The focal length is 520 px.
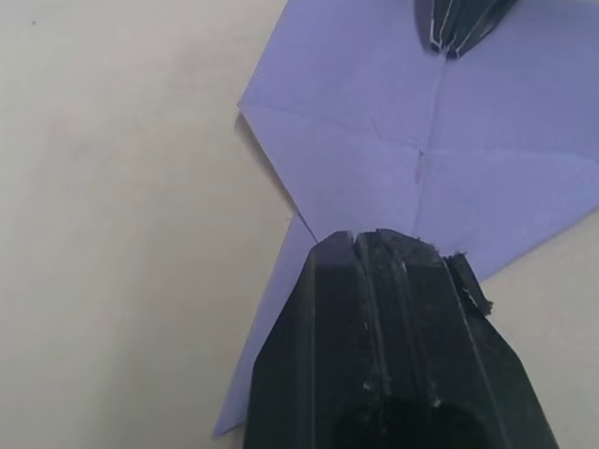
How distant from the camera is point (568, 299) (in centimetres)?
9.5

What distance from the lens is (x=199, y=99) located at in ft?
0.39

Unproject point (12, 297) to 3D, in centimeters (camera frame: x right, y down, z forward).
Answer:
(-5.2, 1.3, 9.5)

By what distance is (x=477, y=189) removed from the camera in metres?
0.10

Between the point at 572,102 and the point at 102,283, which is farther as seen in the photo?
the point at 572,102

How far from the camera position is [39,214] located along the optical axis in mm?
104

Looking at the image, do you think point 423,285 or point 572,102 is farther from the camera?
point 572,102

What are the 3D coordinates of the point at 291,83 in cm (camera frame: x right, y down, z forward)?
(-0.2, -3.3, 11.8)

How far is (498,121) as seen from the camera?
0.371 ft

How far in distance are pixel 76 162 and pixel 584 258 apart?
0.11m

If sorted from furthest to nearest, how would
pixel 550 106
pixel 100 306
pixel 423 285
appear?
1. pixel 550 106
2. pixel 100 306
3. pixel 423 285

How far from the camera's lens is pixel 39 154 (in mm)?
113

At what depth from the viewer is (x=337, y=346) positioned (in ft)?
0.20

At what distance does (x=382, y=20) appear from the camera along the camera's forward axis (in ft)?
0.43

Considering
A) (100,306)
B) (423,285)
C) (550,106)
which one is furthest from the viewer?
(550,106)

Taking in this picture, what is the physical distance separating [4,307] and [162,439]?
3.8 cm

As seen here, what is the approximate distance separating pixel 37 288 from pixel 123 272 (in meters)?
0.01

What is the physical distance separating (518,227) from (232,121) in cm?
6.6

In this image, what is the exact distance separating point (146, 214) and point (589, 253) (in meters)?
0.09

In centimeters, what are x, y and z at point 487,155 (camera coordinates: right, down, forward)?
(4.1, -1.5, 10.8)

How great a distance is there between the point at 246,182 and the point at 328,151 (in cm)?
1.9

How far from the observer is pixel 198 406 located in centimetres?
8.4
